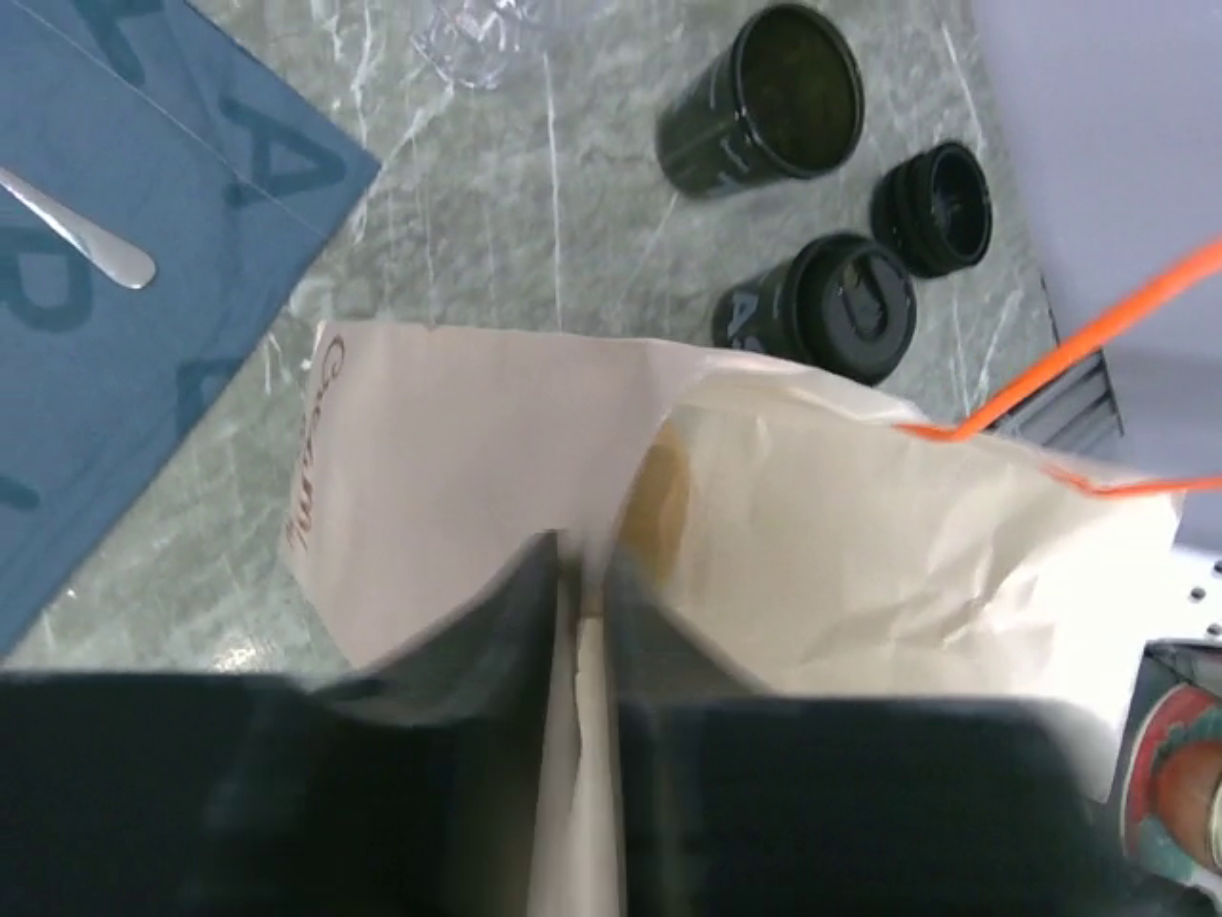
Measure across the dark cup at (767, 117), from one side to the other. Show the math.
Actual span ≈ 8.3 cm
Opposite edges: (711, 65), (825, 172)
Apparent span = sqrt((825 - 711)^2 + (172 - 65)^2) = 156 px
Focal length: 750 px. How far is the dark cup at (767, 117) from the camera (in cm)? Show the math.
Distance = focal length * actual span / apparent span = 750 * 8.3 / 156 = 39.9 cm
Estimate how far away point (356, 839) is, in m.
0.047
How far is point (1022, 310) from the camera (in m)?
0.644
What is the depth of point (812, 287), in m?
0.388
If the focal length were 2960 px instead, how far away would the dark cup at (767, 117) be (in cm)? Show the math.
Distance = focal length * actual span / apparent span = 2960 * 8.3 / 156 = 157.5 cm
